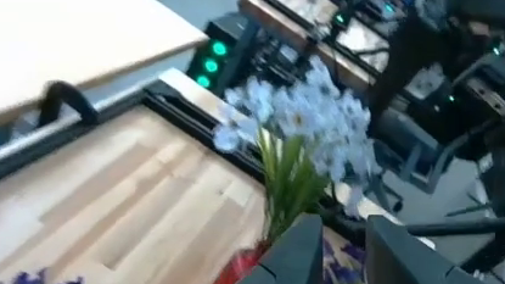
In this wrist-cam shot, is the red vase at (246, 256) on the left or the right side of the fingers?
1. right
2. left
2
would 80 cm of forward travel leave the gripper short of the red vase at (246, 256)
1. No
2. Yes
1
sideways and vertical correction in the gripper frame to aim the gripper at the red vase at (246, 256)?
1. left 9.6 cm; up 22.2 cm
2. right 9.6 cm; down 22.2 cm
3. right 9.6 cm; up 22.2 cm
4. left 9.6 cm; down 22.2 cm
4
